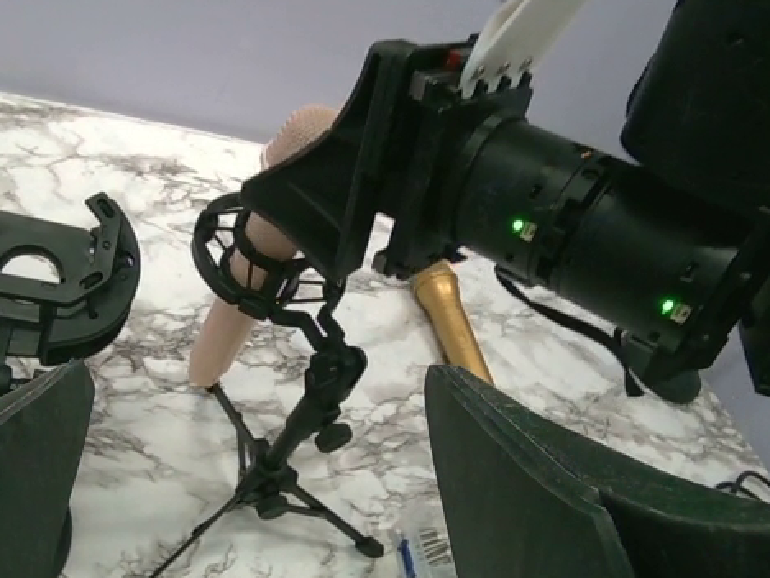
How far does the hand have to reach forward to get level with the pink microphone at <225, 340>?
0.166 meters
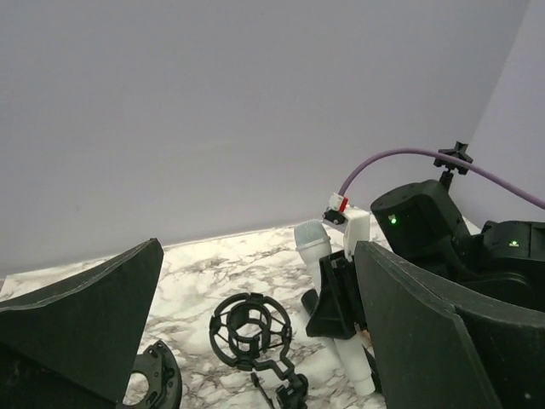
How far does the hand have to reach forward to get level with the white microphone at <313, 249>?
0.159 meters
